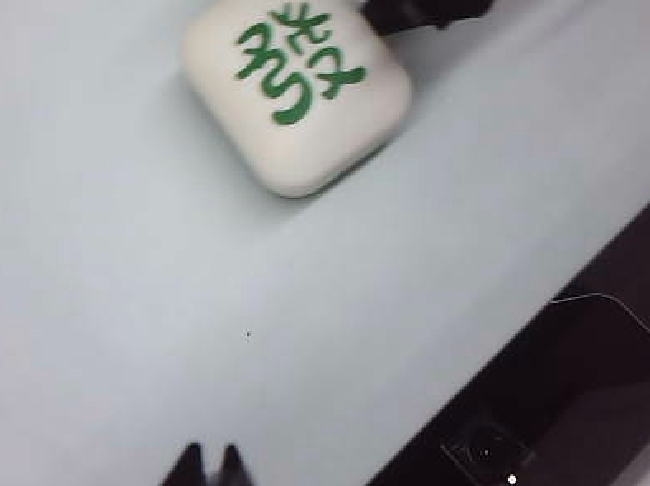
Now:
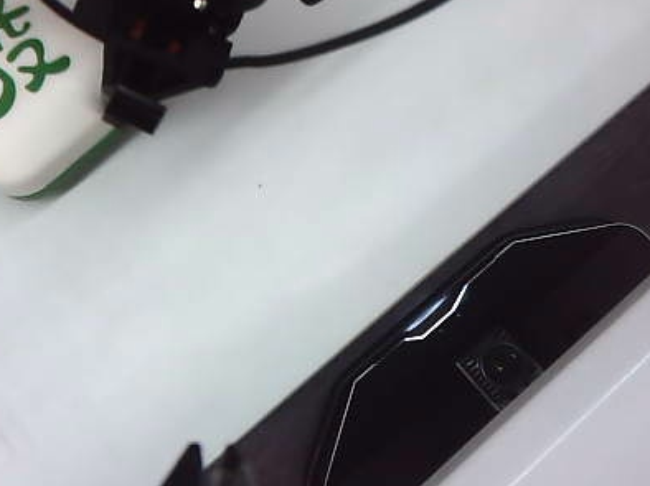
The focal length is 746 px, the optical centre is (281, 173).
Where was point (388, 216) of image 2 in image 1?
[385, 360]
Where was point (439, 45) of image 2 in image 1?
[428, 176]
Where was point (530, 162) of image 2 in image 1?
[526, 297]
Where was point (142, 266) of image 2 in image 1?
[129, 424]
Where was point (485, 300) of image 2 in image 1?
hidden
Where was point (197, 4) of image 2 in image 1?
moved
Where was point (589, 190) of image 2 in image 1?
hidden
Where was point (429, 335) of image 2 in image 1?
hidden
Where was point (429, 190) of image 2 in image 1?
[426, 330]
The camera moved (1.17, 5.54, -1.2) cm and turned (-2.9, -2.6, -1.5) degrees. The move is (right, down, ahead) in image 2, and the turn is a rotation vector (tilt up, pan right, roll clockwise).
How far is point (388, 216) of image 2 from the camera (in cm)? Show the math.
Same point in image 1: (385, 360)
Lens distortion: small
With the camera's turn undone = (385, 360) rotated by (2.9, 2.6, 1.5) degrees = (414, 325)
Parallax in y = 325 - 216 = 109 px
Pixels from centre = 325 - 173 = 152 px
Depth = (focal length * move down - pixels from centre * move ahead) / parallax = (746 * 5.54 - 152 * (-1.2)) / 109 = (4132.84 - (-182.4)) / 109 = 4315.24 / 109 = 39.6 cm
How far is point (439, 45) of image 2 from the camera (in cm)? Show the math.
Same point in image 1: (428, 176)
Lens distortion: small
With the camera's turn undone = (428, 176) rotated by (2.9, 2.6, 1.5) degrees = (464, 142)
Parallax in y = 142 - 45 = 97 px
Pixels from centre = 142 - 173 = -31 px
Depth = (focal length * move down - pixels from centre * move ahead) / parallax = (746 * 5.54 - (-31) * (-1.2)) / 97 = (4132.84 - 37.2) / 97 = 4095.64 / 97 = 42.2 cm
